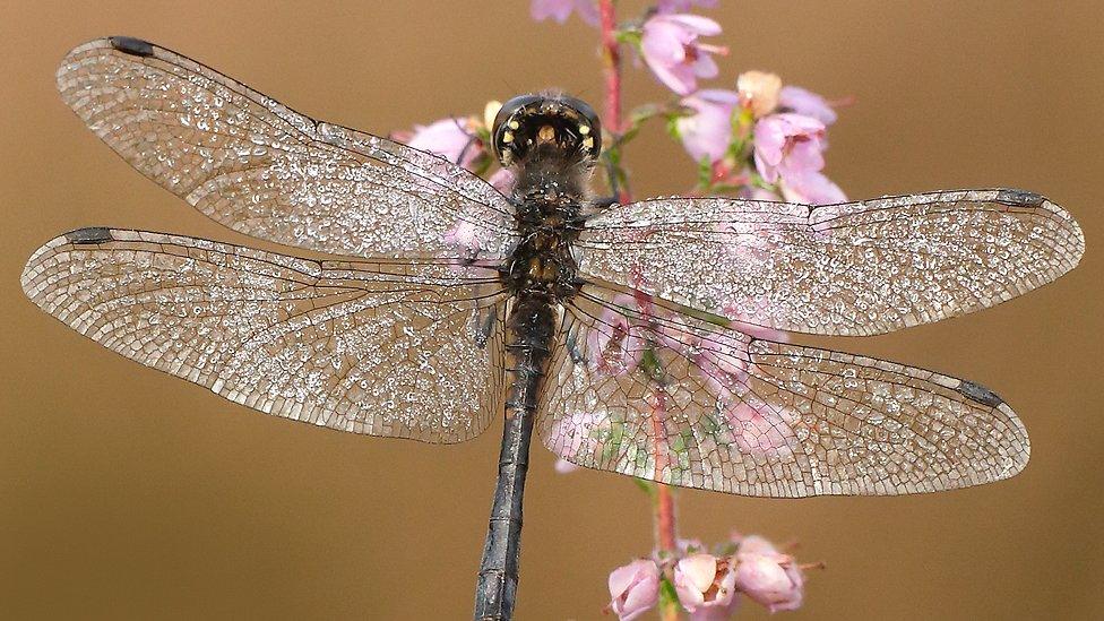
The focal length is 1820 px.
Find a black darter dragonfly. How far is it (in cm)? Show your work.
Position in the image: (537, 299)
Opposite edges: (46, 243), (1020, 425)
Span in the image = √((1020 − 46)² + (425 − 243)²) = 991 px
True span ≈ 4.7 cm
Distance = focal length × true span / span in the image = 1820 × 4.7 / 991 = 8.6 cm
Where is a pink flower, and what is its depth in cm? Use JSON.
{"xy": [680, 50], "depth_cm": 9.3}
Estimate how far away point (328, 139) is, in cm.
8.7
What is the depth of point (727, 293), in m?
0.085
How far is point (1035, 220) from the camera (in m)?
0.082
